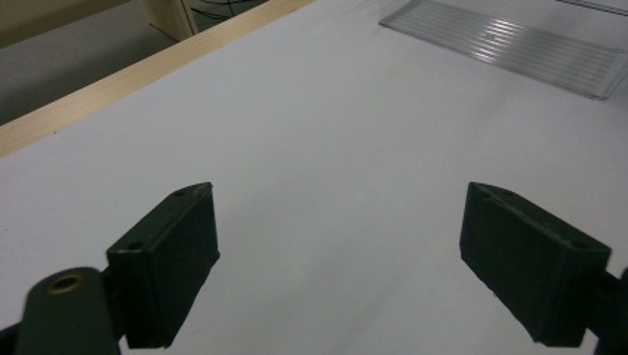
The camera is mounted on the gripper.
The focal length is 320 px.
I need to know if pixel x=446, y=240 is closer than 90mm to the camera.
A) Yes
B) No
B
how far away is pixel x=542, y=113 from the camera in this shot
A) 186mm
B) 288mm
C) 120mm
B
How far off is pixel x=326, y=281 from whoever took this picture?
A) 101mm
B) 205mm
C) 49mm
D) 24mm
B
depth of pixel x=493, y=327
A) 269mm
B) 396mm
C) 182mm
C
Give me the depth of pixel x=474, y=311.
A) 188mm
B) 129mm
A
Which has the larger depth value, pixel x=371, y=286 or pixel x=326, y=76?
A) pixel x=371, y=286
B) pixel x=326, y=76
B
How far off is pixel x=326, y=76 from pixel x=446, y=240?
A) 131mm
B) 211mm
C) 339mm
B
